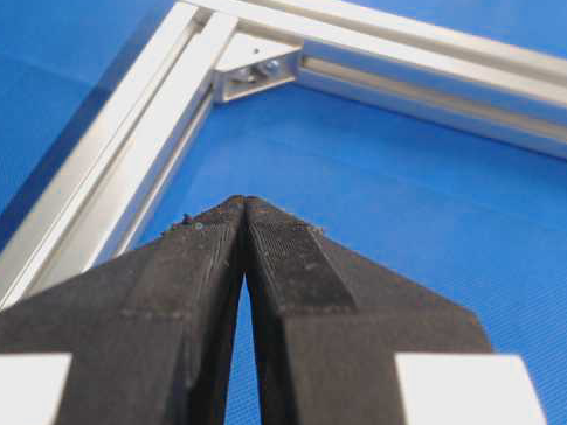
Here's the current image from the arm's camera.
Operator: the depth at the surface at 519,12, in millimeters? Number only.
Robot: 354
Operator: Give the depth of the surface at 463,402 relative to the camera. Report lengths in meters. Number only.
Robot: 0.065
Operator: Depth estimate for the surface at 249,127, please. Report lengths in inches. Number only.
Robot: 11.4
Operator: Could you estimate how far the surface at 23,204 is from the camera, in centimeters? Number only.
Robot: 25.3
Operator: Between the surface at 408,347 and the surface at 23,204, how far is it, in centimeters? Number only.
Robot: 21.0
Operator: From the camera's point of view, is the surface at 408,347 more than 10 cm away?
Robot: no
